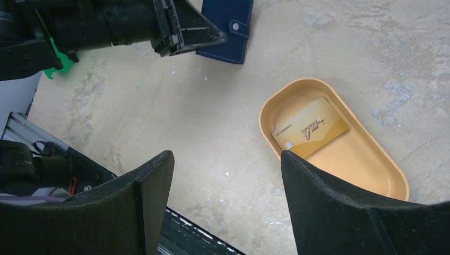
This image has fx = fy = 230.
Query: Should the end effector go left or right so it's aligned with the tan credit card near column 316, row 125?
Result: The tan credit card near column 316, row 125? right.
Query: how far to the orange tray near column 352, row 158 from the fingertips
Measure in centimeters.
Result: The gap is 21.4 cm.
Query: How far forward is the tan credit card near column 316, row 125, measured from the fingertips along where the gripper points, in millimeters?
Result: It's 117 mm.
